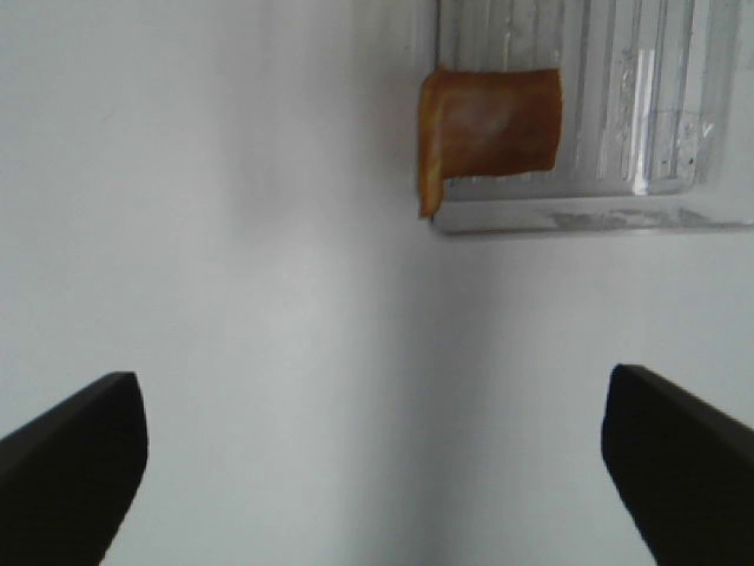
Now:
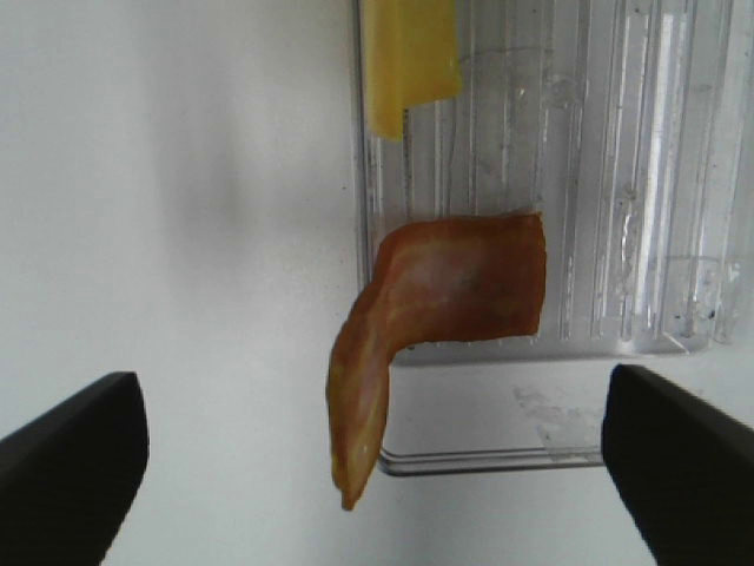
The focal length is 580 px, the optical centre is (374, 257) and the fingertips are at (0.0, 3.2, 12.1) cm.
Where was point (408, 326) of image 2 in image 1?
[453, 156]
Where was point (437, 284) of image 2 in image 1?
[476, 127]
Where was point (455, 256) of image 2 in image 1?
[491, 104]
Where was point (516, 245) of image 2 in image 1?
[538, 94]
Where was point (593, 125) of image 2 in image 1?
out of view
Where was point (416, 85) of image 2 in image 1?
out of view
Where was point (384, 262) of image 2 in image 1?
[436, 96]
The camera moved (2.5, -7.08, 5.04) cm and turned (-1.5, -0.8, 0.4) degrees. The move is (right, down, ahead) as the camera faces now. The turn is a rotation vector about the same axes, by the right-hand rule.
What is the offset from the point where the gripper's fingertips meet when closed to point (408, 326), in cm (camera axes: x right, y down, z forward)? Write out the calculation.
Same point in image 1: (453, 156)
Lens distortion: small
Without the rotation = (453, 156) rotated by (1.5, 0.8, -0.4) degrees = (461, 139)
Shift in y = 139 − 326 = -187 px
Pixels from centre = 139 − 257 = -118 px
Depth = (focal length × move down − pixels from centre × move ahead) ÷ shift = (580 × (-7.08) − (-118) × 5.04) ÷ (-187) = (-4106.4 − (-594.72)) ÷ (-187) = -3511.68 ÷ (-187) = 18.8 cm
Right of the camera = (x − centre x) × depth ÷ focal length = (408 − 374) × 18.8 ÷ 580 = 1.1 cm
Down from the camera = (y − centre y) × depth ÷ focal length = (326 − 257) × 18.8 ÷ 580 = 2.2 cm
Offset = (right, down, depth) − fingertips = (1.1, 2.2, 18.8) − (0.0, 3.2, 12.1) = (1.1, -1.0, 6.7) cm
Would closing now pinch that exact spot? no
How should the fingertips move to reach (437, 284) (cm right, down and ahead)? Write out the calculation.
Same point in image 1: (476, 127)
Lens distortion: small
Without the rotation = (476, 127) rotated by (1.5, 0.8, -0.4) degrees = (484, 110)
Shift in y = 110 − 284 = -174 px
Pixels from centre = 110 − 257 = -147 px
Depth = (focal length × move down − pixels from centre × move ahead) ÷ shift = (580 × (-7.08) − (-147) × 5.04) ÷ (-174) = (-4106.4 − (-740.88)) ÷ (-174) = -3365.52 ÷ (-174) = 19.3 cm
Right of the camera = (x − centre x) × depth ÷ focal length = (437 − 374) × 19.3 ÷ 580 = 2.1 cm
Down from the camera = (y − centre y) × depth ÷ focal length = (284 − 257) × 19.3 ÷ 580 = 0.9 cm
Offset = (right, down, depth) − fingertips = (2.1, 0.9, 19.3) − (0.0, 3.2, 12.1) = (2.1, -2.3, 7.2) cm
Would closing now pinch that exact spot? no
